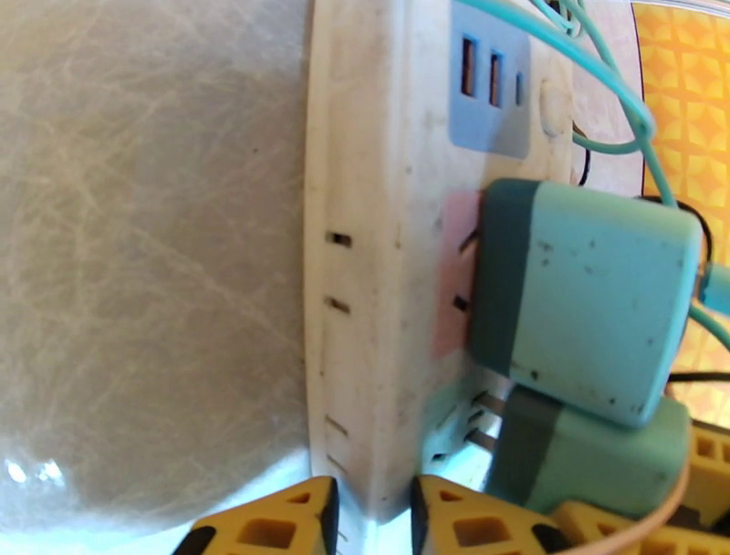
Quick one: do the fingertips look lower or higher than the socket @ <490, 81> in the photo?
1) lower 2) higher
1
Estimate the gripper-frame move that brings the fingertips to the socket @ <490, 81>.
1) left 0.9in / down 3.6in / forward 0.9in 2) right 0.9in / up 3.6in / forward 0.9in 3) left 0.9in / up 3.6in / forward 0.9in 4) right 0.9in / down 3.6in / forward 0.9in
2
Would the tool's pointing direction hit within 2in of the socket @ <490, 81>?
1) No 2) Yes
1
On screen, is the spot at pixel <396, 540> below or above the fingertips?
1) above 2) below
2
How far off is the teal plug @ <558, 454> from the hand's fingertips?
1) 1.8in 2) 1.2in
1
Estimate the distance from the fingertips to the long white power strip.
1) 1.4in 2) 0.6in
1
